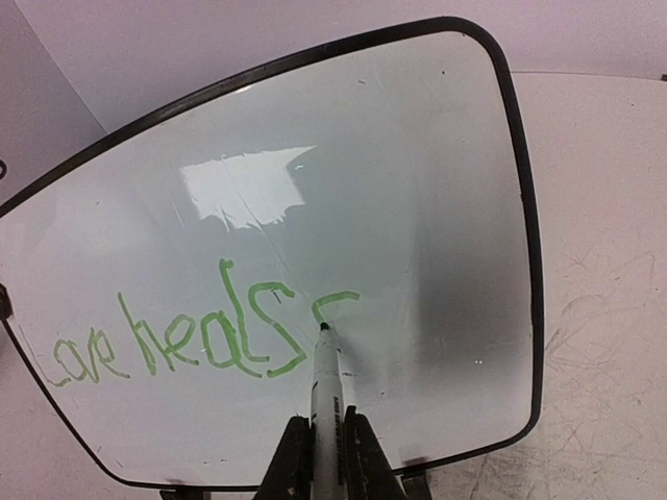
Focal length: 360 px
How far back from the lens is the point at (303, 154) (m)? 0.12
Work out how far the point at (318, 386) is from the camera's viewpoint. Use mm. 106
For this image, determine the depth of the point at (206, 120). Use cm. 12
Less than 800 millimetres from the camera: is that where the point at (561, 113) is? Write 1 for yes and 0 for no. 1
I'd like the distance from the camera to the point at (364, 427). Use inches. 3
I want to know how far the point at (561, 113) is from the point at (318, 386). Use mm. 409
